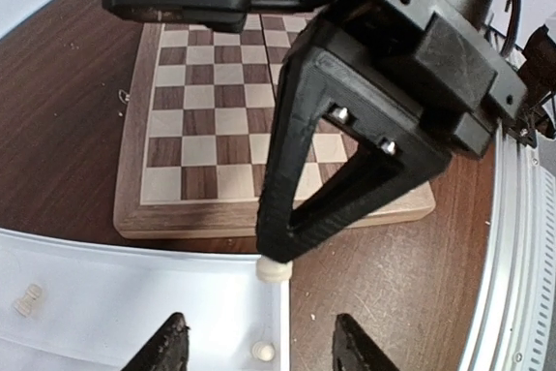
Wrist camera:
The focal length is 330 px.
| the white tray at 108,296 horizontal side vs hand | left |
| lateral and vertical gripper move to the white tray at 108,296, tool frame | left by 120 mm; down by 104 mm |
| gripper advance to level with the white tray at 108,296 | 96 mm |
